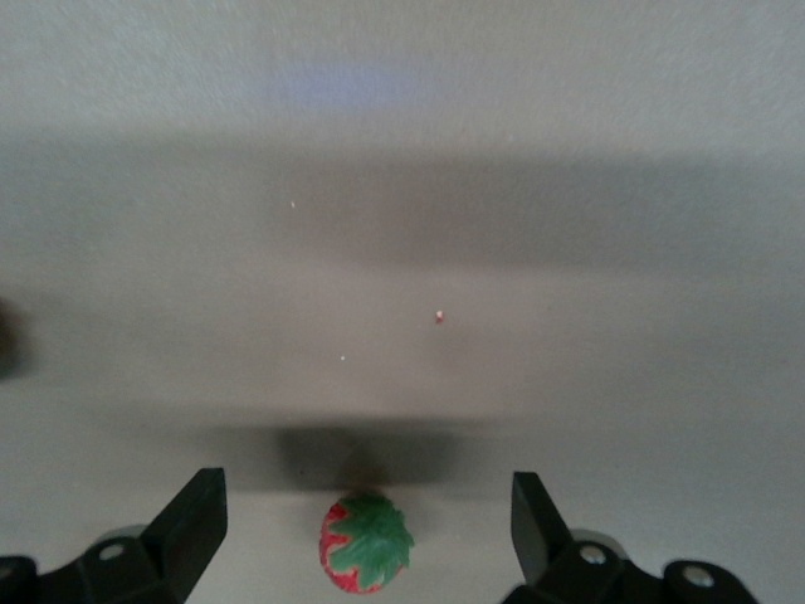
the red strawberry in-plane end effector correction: Left by 0 cm / down by 2 cm.
